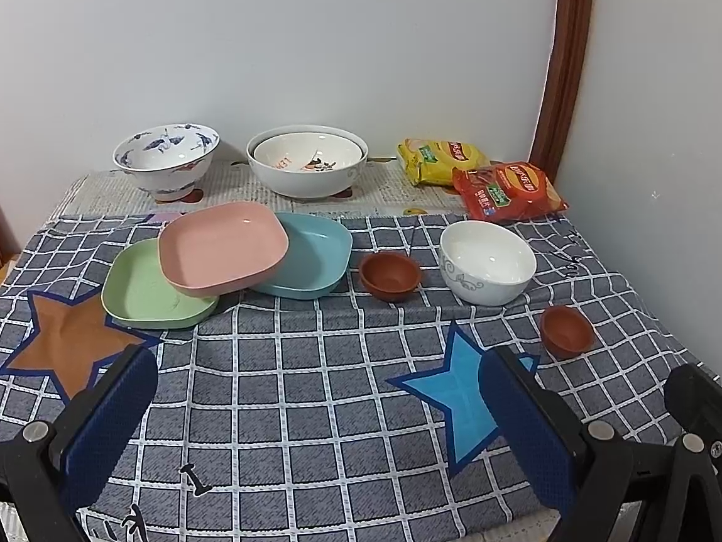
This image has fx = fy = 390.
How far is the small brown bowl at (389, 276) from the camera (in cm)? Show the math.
Real size ~ 7.1 cm
Edges: (360, 276), (421, 276)
Size in pixels = 421 - 360 = 61 px
Depth = focal length * real size / size in pixels = 390 * 7.1 / 61 = 45.4 cm
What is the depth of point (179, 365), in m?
0.346
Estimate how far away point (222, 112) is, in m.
0.666
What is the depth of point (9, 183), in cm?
65.7
